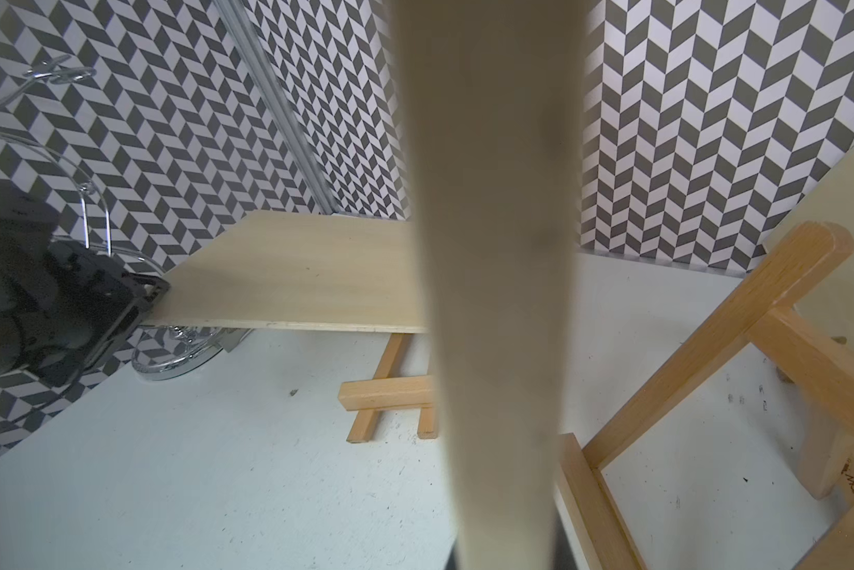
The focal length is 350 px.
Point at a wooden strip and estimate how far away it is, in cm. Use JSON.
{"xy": [814, 248], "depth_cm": 15.3}
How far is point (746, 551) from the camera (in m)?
0.272
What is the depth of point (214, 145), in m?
0.665
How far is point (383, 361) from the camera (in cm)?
43.6
